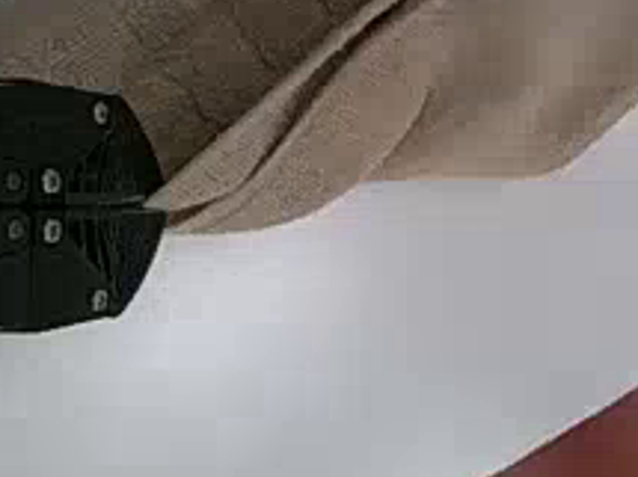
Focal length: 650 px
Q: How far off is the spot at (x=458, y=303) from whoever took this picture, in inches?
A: Roughly 14.5 inches.
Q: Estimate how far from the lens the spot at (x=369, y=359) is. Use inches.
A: 15.0 inches, roughly.
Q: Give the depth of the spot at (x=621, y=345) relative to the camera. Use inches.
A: It's roughly 17.0 inches from the lens.
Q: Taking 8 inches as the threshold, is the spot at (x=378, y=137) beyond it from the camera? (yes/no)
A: Yes
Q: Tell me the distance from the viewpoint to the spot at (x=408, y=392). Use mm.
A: Approximately 406 millimeters.
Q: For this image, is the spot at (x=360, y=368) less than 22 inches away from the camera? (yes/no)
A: Yes
